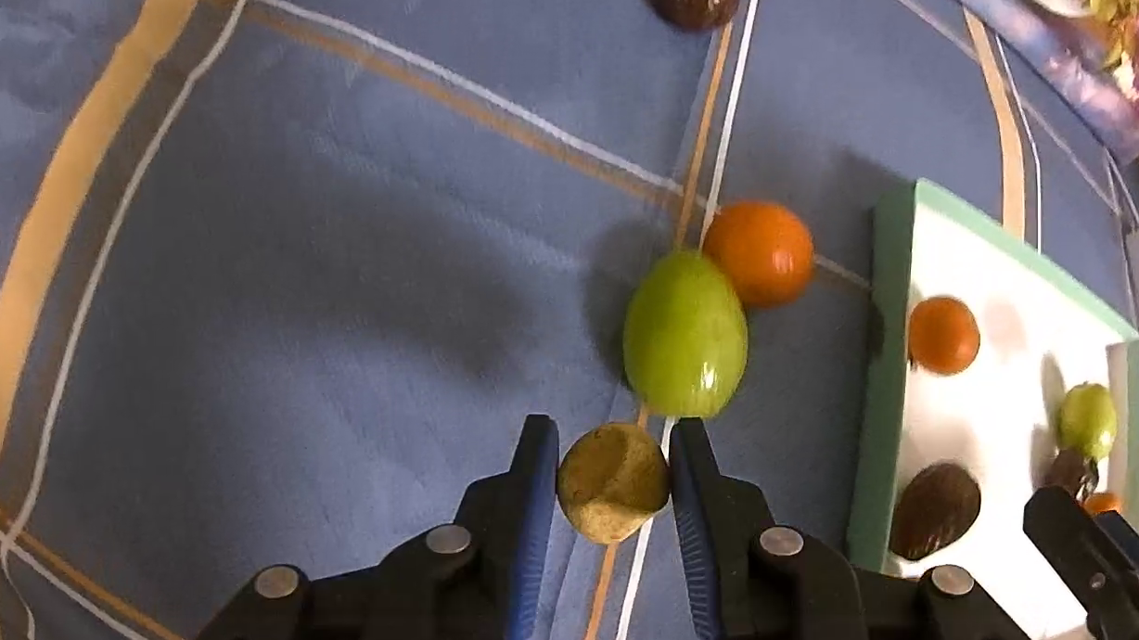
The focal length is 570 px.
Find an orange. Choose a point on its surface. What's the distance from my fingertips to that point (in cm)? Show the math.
Where the fingertips would meet: pixel (605, 429), depth ~ 13.1 cm
Orange: pixel (760, 253), depth ~ 17.1 cm
Forward = object depth - fingertip depth = 17.1 - 13.1 = 4.0 cm
Right of the fingertips ~ 4.8 cm
Down from the fingertips ~ -4.3 cm
Total distance = sqrt(forward**2 + right**2 + down**2) = sqrt(4.0**2 + 4.8**2 + (-4.3)**2) = 7.6 cm
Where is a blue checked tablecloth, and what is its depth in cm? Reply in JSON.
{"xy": [225, 205], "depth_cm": 14.7}
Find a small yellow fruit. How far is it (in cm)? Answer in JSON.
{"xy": [612, 484], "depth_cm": 10.6}
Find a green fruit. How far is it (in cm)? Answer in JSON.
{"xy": [684, 333], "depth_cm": 15.4}
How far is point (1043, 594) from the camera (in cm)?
21.5
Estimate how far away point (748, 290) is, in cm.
17.6
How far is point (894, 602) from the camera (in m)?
0.06
